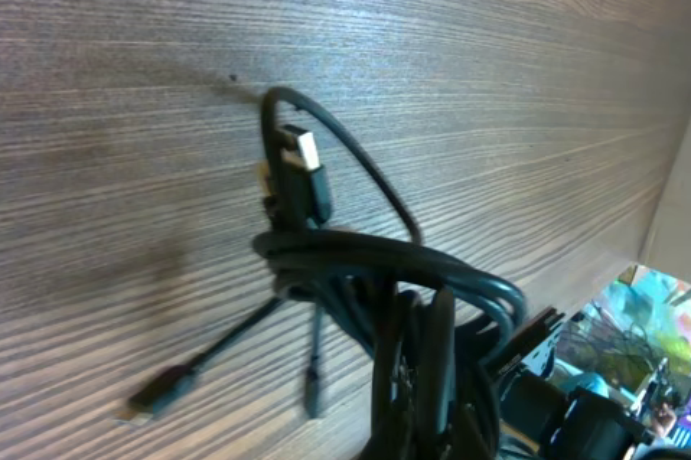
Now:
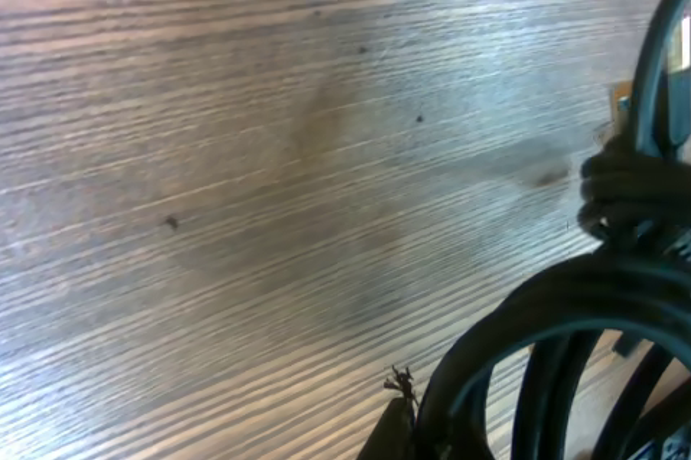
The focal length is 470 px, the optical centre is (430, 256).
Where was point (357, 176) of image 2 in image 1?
[151, 122]
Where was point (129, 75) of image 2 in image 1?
out of view
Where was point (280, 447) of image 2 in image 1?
[27, 422]
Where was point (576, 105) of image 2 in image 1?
[395, 96]
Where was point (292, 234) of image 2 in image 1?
[60, 173]
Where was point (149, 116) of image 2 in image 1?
out of view
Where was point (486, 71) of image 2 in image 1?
[307, 42]
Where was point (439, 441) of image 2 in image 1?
on the gripper
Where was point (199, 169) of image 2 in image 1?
out of view
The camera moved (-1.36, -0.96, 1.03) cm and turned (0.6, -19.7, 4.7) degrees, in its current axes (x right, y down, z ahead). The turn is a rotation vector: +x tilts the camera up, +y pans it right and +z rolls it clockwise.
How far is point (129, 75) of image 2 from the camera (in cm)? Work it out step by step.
In image 1: out of view, so can't triangulate
Depth by eye ~ 13.6 cm
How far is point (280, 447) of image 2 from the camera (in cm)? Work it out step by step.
In image 1: (27, 422)
Lens distortion: small
With the camera's turn undone = (27, 422) rotated by (-0.6, 19.7, -4.7) degrees = (261, 417)
Parallax in y = 417 - 447 = -30 px
Pixels from centre = 417 - 256 = 161 px
Depth = (focal length * move down - pixels from centre * move ahead) / parallax = (470 * (-0.96) - 161 * 1.03) / (-30) = (-451.2 - 165.83) / (-30) = -617.03 / (-30) = 20.6 cm
